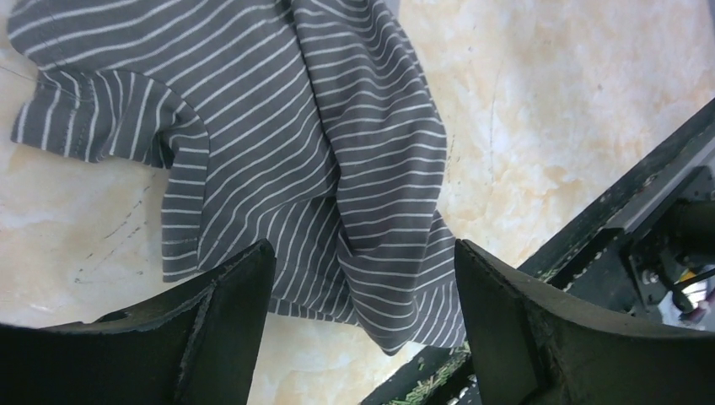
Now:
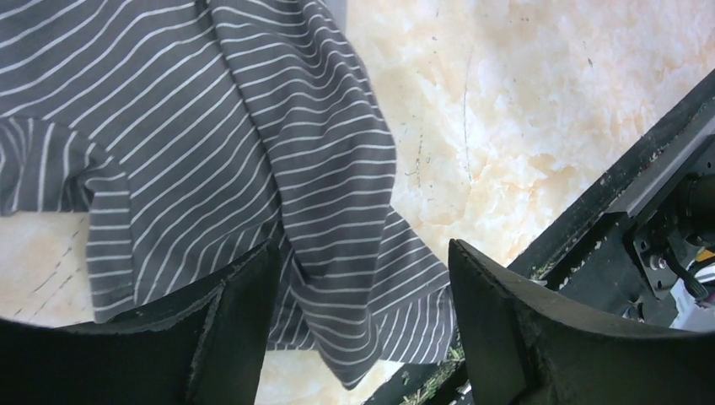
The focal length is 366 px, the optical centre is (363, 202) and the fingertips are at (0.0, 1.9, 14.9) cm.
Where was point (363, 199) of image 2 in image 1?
[419, 178]
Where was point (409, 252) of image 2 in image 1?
[441, 239]
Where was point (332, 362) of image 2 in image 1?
[375, 329]
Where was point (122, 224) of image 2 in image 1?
[199, 180]
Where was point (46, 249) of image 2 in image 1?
[120, 199]
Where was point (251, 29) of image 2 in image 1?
[324, 18]
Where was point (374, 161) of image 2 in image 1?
[430, 146]
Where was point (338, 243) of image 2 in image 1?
[394, 216]
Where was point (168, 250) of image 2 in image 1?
[233, 211]
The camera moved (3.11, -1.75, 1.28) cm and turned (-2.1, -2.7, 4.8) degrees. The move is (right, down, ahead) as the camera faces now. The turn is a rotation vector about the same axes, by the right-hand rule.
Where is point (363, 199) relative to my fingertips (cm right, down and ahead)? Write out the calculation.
Match in image 1: (419, 178)
Lens distortion: small
Corrected for the turn = (419, 178) rotated by (2.1, 2.7, -4.8) degrees = (434, 159)
Disparity in x = 434 - 363 = 71 px
Pixels from centre = 434 - 363 = 71 px
Depth = (focal length × move right - pixels from centre × move ahead) / disparity = (366 × 3.11 - 71 × 1.28) / 71 = (1138.26 - 90.88) / 71 = 1047.38 / 71 = 14.8 cm
Right of the camera = (x - centre x) × depth / focal length = (363 - 363) × 14.8 / 366 = 0.0 cm
Down from the camera = (y - centre y) × depth / focal length = (199 - 202) × 14.8 / 366 = -0.1 cm
From the fingertips = (right, down, depth) - fingertips = (0.0, -0.1, 14.8) - (0.0, 1.9, 14.9) = (0.0, -2.0, -0.1) cm
If I closed now, would that point be between the fingertips? no
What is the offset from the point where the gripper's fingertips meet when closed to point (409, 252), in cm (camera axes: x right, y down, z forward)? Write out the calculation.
Match in image 1: (441, 239)
Lens distortion: small
Corrected for the turn = (441, 239) rotated by (2.1, 2.7, -4.8) degrees = (461, 218)
Disparity in x = 461 - 409 = 52 px
Pixels from centre = 461 - 363 = 98 px
Depth = (focal length × move right - pixels from centre × move ahead) / disparity = (366 × 3.11 - 98 × 1.28) / 52 = (1138.26 - 125.44) / 52 = 1012.82 / 52 = 19.5 cm
Right of the camera = (x - centre x) × depth / focal length = (409 - 363) × 19.5 / 366 = 2.5 cm
Down from the camera = (y - centre y) × depth / focal length = (252 - 202) × 19.5 / 366 = 2.7 cm
From the fingertips = (right, down, depth) - fingertips = (2.5, 2.7, 19.5) - (0.0, 1.9, 14.9) = (2.5, 0.8, 4.6) cm
If I closed now, would that point be between the fingertips? no
